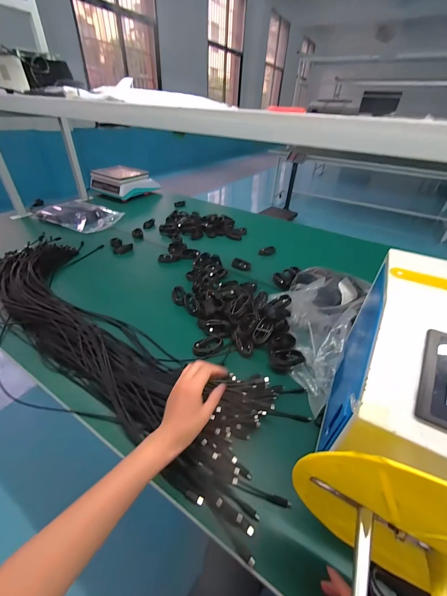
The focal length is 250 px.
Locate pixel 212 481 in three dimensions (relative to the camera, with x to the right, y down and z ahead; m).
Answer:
(-0.017, 0.288, 0.389)

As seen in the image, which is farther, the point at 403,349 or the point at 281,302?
the point at 281,302

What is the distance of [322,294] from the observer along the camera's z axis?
26.28 inches

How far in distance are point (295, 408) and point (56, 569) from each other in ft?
1.280

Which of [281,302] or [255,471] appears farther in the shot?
[281,302]

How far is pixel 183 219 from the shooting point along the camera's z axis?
3.688 ft

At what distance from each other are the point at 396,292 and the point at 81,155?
2755mm

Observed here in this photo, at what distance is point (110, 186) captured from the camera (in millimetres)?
1388

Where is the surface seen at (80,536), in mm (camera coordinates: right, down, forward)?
(-151, 252, 261)

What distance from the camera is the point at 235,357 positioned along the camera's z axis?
22.54 inches

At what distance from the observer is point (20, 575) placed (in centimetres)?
22.9

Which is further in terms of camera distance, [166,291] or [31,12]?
[31,12]

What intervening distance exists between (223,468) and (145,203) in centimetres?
136.7

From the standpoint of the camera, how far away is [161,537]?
545 millimetres

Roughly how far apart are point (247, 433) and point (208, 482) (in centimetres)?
9.6

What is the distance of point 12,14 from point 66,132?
1.204 feet

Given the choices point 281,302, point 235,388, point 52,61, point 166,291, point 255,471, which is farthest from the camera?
point 52,61

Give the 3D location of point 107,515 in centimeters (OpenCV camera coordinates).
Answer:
(-13.2, 24.7, 28.1)

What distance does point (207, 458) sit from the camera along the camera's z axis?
0.409 m

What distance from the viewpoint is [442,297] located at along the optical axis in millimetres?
310

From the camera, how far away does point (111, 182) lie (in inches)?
54.35

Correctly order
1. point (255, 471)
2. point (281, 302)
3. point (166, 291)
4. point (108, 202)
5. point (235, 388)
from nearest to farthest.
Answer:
point (255, 471) < point (235, 388) < point (281, 302) < point (166, 291) < point (108, 202)

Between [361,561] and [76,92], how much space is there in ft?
3.527
